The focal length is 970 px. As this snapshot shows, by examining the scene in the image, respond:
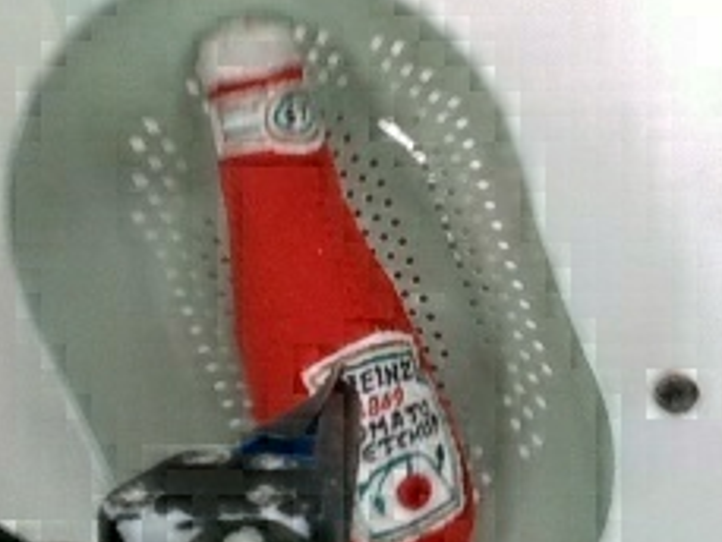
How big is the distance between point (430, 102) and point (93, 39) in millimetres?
122

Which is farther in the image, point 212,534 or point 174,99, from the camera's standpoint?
point 174,99

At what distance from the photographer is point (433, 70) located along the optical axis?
0.35 meters

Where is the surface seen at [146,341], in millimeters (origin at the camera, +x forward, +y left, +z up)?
(349, 76, -25)

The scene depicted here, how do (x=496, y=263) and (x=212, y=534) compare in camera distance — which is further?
(x=496, y=263)

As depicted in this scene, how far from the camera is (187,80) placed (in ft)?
1.14

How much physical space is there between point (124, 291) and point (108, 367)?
1.06 inches

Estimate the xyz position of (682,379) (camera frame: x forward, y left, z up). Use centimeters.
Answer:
(34.6, -11.5, -3.9)

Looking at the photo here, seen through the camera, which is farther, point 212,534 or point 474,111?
point 474,111

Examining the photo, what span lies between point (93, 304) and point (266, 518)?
0.26 m

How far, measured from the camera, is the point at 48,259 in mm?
347

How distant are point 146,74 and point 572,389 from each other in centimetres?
18.9

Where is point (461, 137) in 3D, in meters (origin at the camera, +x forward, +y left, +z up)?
(0.353, -0.037, 0.049)

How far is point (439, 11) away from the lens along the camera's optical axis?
0.35 metres

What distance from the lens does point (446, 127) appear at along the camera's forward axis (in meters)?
0.35

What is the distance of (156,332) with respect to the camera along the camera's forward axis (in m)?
0.35

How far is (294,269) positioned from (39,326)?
96 millimetres

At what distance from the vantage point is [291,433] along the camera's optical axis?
13.3 centimetres

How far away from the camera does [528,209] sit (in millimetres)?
352

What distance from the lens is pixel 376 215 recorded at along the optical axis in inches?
13.89

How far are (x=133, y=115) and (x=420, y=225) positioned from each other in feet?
0.36
